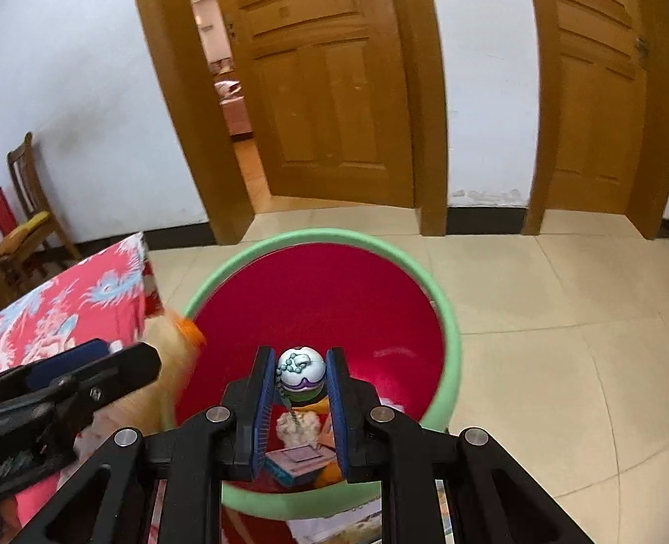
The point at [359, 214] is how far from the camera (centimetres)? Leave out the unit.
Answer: 138
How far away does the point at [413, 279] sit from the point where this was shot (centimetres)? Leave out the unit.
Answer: 25
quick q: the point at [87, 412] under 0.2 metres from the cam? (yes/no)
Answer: Yes
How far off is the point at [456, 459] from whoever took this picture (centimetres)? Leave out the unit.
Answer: 6
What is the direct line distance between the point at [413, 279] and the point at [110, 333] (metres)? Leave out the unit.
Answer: 0.27
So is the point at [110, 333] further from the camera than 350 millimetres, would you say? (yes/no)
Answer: No
